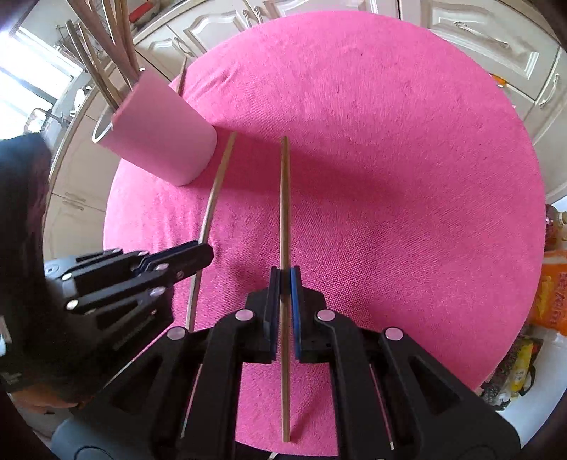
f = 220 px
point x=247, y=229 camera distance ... 16.7 centimeters
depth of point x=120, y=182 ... 27.7 centimeters
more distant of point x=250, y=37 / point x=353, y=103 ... point x=250, y=37
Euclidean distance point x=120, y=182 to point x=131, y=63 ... 22.9 centimeters
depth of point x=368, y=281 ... 12.7 centimeters
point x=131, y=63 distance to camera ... 11.0 centimeters
